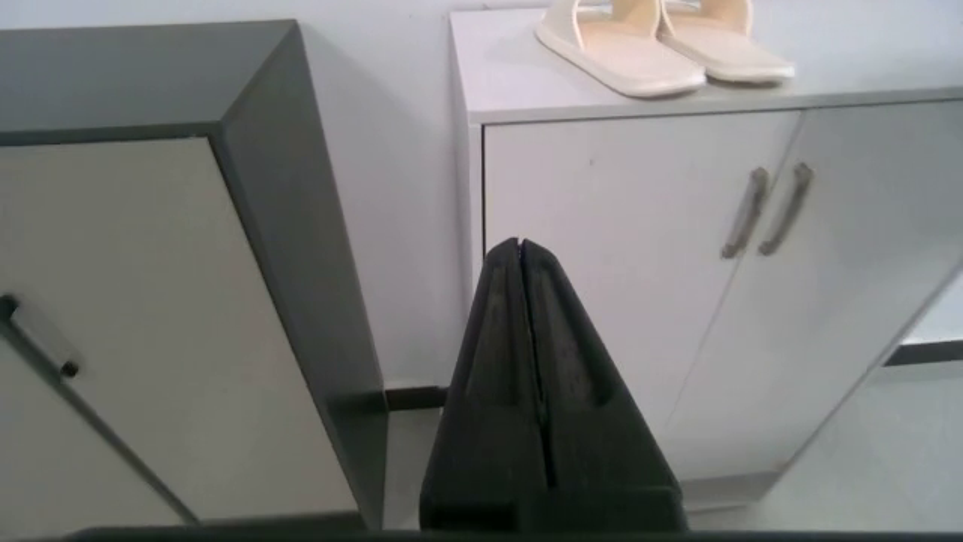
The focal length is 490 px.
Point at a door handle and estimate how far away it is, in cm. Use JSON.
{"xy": [804, 173], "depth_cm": 42.7}
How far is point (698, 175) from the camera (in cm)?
42.7
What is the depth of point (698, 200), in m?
0.444
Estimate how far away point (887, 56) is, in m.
0.430
